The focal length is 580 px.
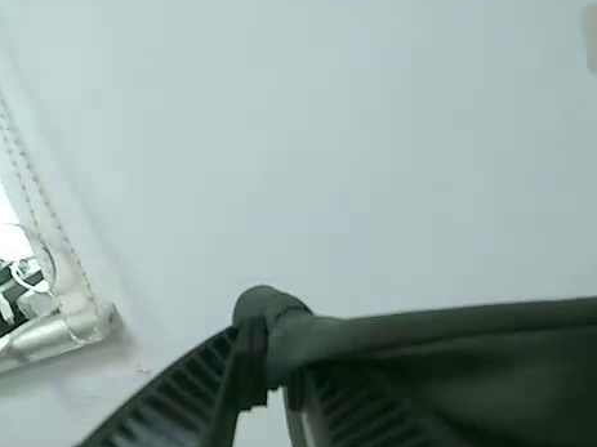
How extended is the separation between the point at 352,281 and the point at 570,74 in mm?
288

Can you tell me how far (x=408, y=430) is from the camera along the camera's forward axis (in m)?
0.092

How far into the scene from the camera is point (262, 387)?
12.2cm

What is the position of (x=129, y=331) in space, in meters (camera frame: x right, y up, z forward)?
(-0.180, -0.116, 0.622)

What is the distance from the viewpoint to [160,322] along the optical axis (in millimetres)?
618

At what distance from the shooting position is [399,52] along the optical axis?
0.547 meters

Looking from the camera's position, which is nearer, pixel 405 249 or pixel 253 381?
pixel 253 381

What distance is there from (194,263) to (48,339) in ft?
0.568

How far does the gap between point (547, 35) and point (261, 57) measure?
267mm

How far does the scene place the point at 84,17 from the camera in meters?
0.550

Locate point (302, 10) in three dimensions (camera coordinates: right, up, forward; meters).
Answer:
(0.004, 0.196, 0.542)

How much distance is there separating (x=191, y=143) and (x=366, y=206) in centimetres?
18.5

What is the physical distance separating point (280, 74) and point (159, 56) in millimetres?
115

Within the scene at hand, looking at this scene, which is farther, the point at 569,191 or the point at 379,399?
the point at 569,191

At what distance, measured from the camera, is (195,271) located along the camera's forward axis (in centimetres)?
60.4

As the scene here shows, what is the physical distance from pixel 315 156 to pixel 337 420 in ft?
1.592

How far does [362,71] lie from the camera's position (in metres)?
0.553

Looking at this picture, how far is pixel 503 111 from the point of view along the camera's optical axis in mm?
559

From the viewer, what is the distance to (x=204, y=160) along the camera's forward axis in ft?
1.895

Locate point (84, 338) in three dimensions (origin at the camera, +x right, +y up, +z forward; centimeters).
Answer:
(-22.3, -12.0, 60.8)

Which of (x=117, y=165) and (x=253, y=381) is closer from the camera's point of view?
(x=253, y=381)
